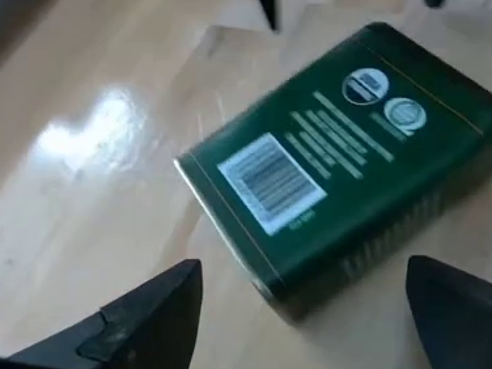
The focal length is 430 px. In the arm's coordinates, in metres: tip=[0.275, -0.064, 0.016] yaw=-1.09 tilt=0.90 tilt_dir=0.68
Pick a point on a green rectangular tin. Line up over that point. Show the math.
Green rectangular tin: pixel (369, 141)
Spot straight below the gripper: (299, 277)
Offset right in the picture ~ 0.022 m
Offset up in the picture ~ 0.030 m
Picture right, in the arm's axes = (cos(yaw), sin(yaw)) = (cos(-1.09), sin(-1.09)) = (0.462, -0.887)
Picture up, in the arm's axes = (-sin(yaw), cos(yaw)) = (0.887, 0.462)
Move = offset right * picture right + offset up * picture up = 0.022 * (0.462, -0.887) + 0.030 * (0.887, 0.462) = (0.037, -0.006) m
Goal = tip + move = (0.275, -0.064) + (0.037, -0.006) = (0.312, -0.070) m
Distance to move = sqrt(0.037**2 + (-0.006)**2) = 0.037 m
Lined up before moving (within 0.02 m)? 0.037 >= 0.02, so no
